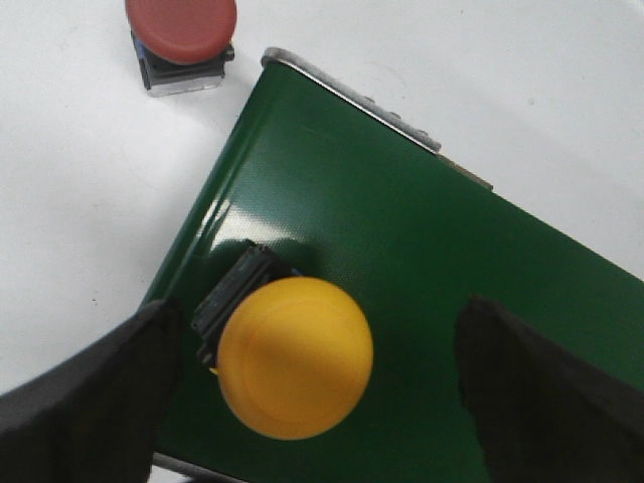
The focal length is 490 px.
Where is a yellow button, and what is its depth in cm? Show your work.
Pixel: (296, 349)
Opposite edges: (295, 277), (295, 439)
Apparent size = 439 - 277 = 162 px
Real size ≈ 4.2 cm
Distance = focal length × real size / apparent size = 490 × 4.2 / 162 = 12.7 cm
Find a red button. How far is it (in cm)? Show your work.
Pixel: (184, 30)
Opposite edges: (134, 32), (232, 32)
Apparent size = 232 - 134 = 98 px
Real size ≈ 3.4 cm
Distance = focal length × real size / apparent size = 490 × 3.4 / 98 = 17.0 cm
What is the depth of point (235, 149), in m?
0.190
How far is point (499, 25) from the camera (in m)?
0.300
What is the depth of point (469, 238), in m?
0.217
